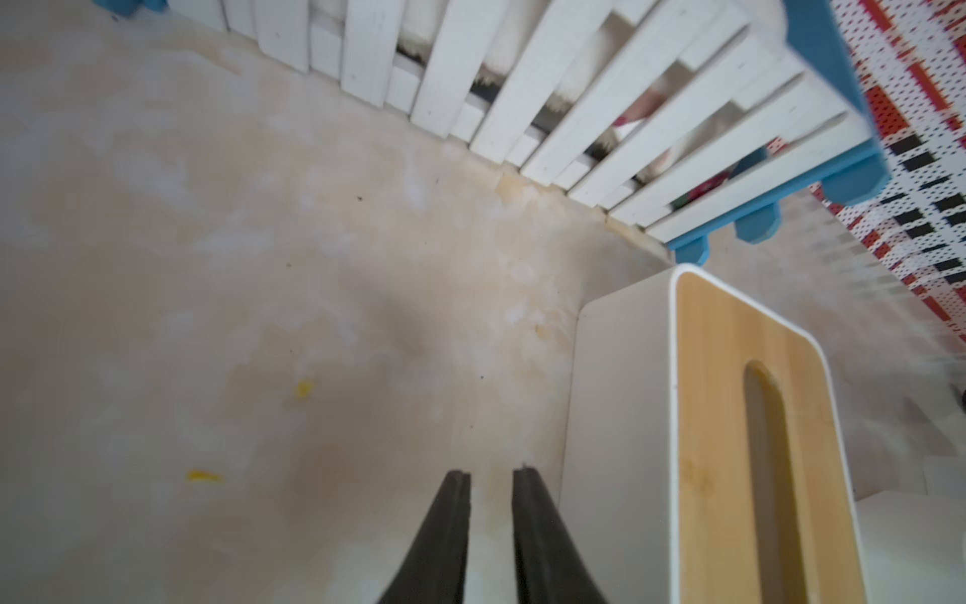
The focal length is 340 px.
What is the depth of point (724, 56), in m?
0.12
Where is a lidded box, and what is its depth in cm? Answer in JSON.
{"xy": [732, 418], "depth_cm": 13.3}
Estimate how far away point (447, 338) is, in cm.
14.9
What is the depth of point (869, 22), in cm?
31.6
